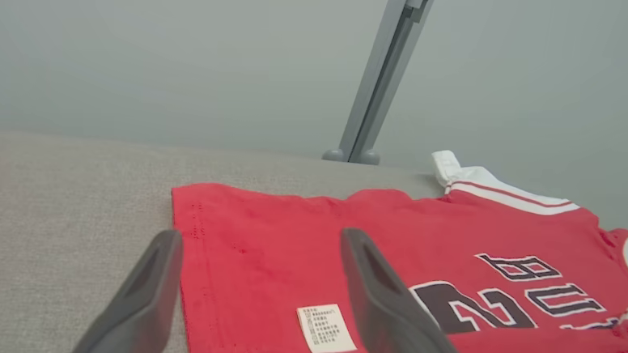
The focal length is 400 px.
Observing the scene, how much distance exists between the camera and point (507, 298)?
265mm

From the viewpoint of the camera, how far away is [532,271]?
30.1 cm

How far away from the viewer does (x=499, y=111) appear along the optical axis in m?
0.771

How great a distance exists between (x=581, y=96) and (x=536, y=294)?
65.5 centimetres

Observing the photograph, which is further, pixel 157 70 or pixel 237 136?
pixel 237 136

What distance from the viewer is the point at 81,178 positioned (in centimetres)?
27.3

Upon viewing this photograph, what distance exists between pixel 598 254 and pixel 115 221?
386mm

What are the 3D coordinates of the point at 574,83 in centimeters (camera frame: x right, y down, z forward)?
(46.7, -16.6, 77.0)

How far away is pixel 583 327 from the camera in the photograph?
0.265m

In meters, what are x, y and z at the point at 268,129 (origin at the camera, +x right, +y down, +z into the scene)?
(-0.076, -0.078, 0.663)

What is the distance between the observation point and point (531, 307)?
266mm

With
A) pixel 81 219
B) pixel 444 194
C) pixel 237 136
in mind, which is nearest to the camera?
pixel 81 219

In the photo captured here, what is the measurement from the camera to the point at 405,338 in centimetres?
7.2

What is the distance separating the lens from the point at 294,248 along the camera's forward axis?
0.252m

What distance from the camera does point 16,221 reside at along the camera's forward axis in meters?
0.218

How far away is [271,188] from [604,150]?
0.846 m

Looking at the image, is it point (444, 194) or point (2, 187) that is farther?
point (444, 194)

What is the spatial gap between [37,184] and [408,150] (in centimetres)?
64.0

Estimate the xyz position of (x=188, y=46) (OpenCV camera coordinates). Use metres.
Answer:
(-0.177, -0.184, 0.559)

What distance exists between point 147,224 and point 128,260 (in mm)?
35

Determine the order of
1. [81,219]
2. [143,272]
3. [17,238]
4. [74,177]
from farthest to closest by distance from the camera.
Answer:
[74,177] > [81,219] > [17,238] > [143,272]

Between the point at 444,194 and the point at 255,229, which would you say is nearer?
the point at 255,229

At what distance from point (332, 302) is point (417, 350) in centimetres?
15.8
